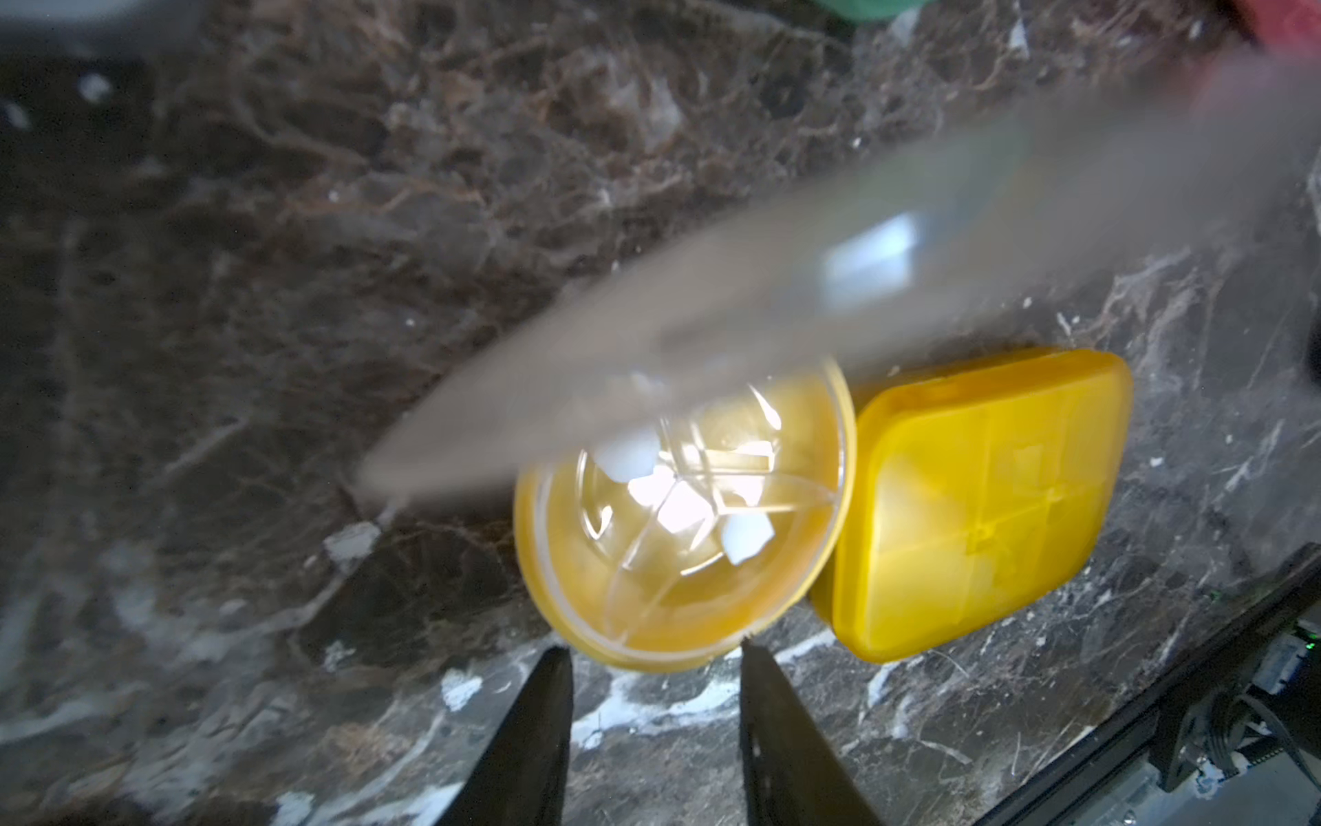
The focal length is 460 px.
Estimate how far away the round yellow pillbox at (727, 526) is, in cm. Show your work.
Actual size ≈ 6.9 cm
Edges: (533, 600), (853, 479)
Size in the image = √((853 − 533)² + (600 − 479)²) = 342 px
Depth = focal length × actual size ÷ size in the image = 460 × 6.9 ÷ 342 = 9.3 cm
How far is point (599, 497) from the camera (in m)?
0.094
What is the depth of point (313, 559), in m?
0.085
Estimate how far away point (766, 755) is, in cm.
7.4
